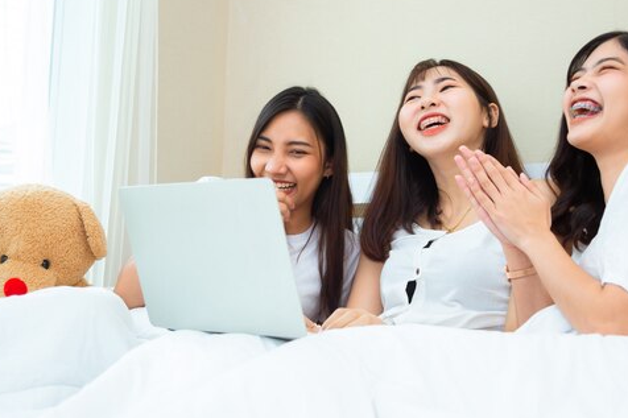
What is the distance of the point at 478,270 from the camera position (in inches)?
61.9

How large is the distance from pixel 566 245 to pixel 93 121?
62.1 inches

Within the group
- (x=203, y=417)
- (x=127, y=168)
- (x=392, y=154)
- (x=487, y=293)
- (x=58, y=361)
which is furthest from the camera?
(x=127, y=168)

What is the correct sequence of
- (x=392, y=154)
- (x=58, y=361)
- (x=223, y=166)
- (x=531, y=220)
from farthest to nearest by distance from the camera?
1. (x=223, y=166)
2. (x=392, y=154)
3. (x=531, y=220)
4. (x=58, y=361)

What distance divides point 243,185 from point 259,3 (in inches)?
75.6

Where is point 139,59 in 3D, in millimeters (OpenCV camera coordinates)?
(-609, -519, 2493)

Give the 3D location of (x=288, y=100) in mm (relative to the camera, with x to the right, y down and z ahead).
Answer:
(-68, -287, 1895)

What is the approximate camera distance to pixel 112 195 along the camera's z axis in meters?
2.41

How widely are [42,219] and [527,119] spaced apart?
51.9 inches

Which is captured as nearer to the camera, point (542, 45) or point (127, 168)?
point (542, 45)

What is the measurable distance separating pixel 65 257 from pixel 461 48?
130 cm

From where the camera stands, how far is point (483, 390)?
83 cm

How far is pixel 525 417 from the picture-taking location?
783mm

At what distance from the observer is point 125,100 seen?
244 centimetres

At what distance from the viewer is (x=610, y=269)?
3.82ft

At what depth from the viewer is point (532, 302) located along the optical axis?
4.62ft

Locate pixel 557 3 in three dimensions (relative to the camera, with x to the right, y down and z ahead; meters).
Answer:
(0.68, -0.58, 1.98)

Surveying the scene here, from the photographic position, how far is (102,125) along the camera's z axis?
2.41 meters

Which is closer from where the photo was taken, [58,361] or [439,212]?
[58,361]

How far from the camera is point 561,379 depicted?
844 mm

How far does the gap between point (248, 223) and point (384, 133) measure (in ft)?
4.44

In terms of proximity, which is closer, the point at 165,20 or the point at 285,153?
the point at 285,153

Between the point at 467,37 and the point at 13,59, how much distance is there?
4.77 ft
